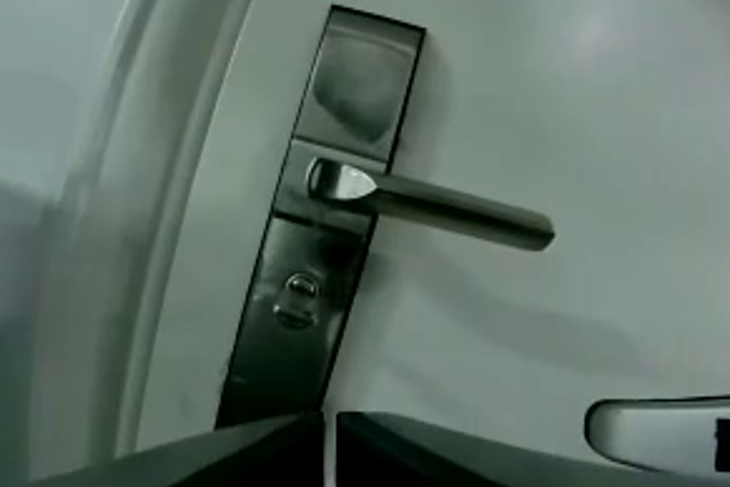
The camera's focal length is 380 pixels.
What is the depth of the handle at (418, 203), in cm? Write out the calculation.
True size ≈ 13.1 cm
Endpoints: (307, 176), (553, 237)
Size in pixels = √((553 − 307)² + (237 − 176)²) = 253 px
Depth = focal length × true size / size in pixels = 380 × 13.1 / 253 = 19.7 cm
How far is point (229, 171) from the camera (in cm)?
25.1
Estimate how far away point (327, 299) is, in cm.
24.0
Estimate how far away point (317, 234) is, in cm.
23.9
